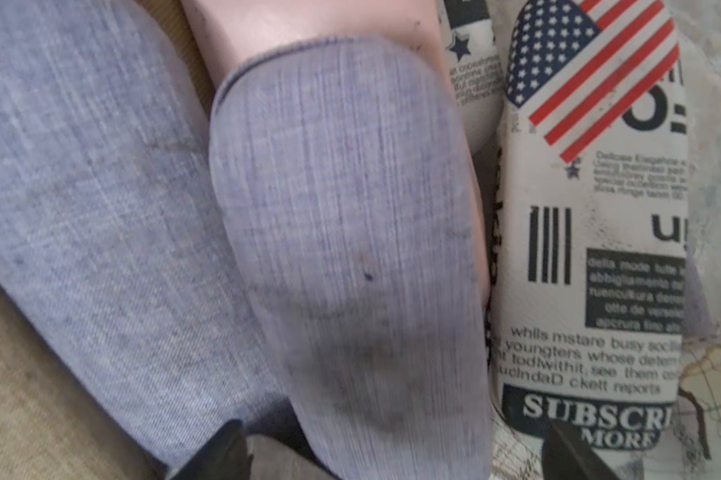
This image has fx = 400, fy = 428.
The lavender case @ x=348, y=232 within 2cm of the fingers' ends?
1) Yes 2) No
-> 2
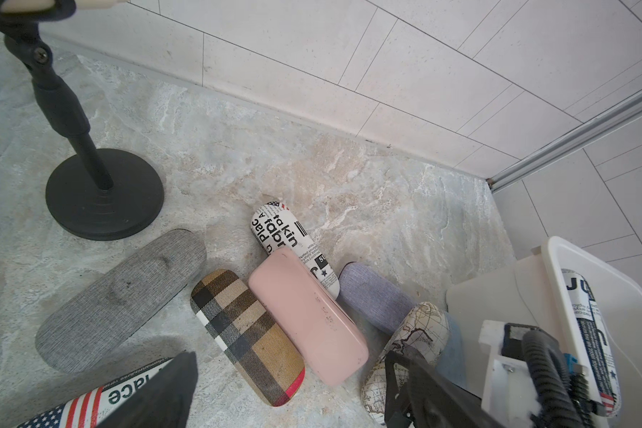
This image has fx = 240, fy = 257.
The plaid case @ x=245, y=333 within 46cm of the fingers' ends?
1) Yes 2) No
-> 1
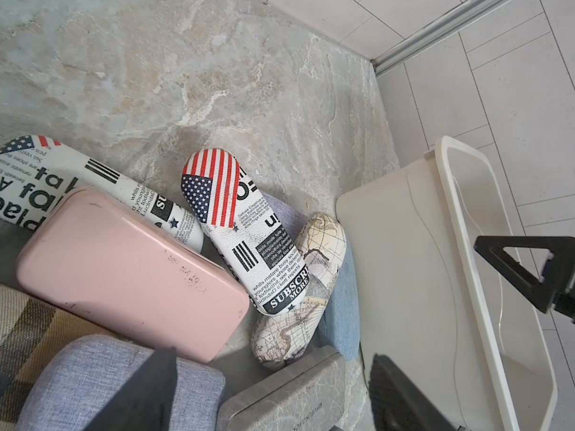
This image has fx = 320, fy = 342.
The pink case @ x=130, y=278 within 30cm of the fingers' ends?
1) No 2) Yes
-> 2
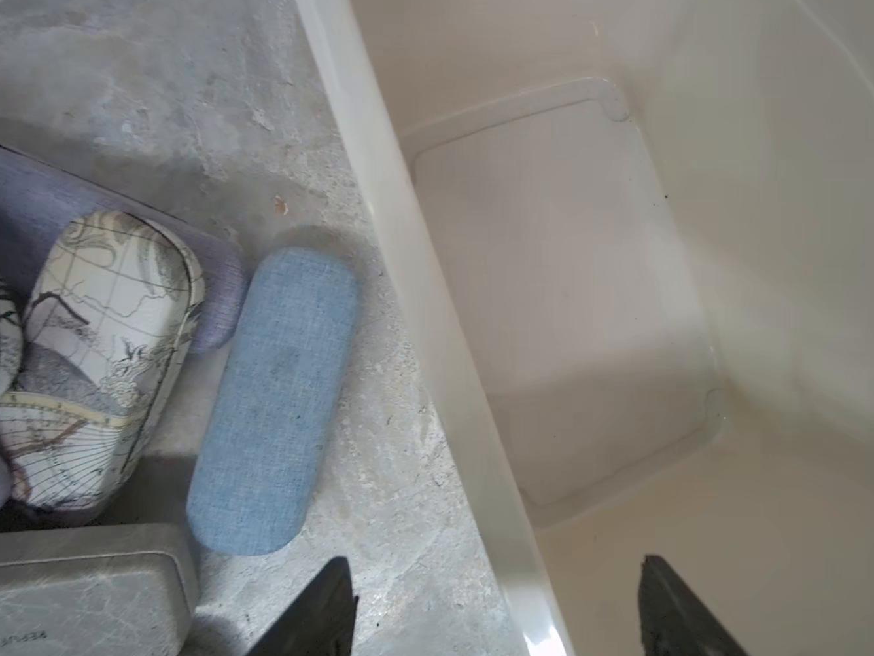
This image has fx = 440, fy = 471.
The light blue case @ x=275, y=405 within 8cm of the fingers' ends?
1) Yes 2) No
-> 2
